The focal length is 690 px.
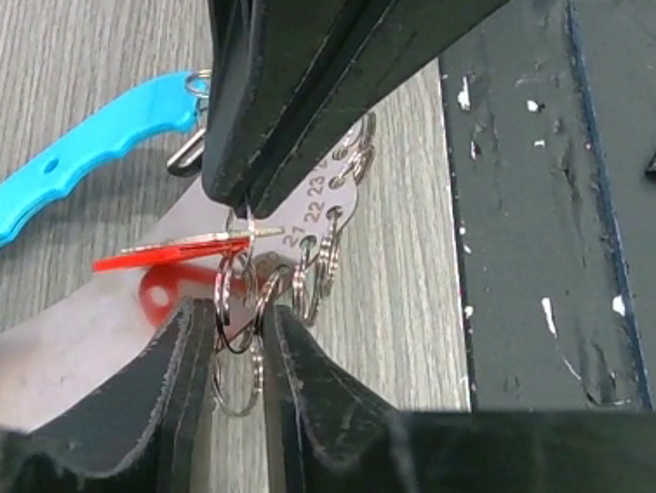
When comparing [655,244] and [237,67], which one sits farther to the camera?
[655,244]

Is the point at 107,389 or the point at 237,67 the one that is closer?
the point at 107,389

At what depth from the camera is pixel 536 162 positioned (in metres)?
0.28

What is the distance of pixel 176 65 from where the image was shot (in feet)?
0.88

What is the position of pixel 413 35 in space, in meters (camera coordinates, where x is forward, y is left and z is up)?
(0.096, -0.012, 0.029)

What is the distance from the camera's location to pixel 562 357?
0.25 metres

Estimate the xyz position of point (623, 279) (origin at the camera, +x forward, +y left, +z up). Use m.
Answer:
(0.264, -0.108, -0.012)

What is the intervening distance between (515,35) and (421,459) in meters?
0.30

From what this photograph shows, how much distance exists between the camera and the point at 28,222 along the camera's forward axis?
234mm

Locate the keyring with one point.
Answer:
(51, 182)

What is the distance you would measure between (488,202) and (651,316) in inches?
2.76

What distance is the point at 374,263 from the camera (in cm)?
25.2

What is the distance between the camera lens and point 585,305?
0.26m

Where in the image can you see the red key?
[160,256]

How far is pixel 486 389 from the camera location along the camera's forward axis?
0.791 feet

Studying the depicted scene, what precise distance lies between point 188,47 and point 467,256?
137 mm

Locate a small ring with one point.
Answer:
(242, 342)

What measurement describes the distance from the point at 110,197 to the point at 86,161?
0.03 m

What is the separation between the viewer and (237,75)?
0.389 feet

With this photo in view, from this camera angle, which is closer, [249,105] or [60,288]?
[249,105]
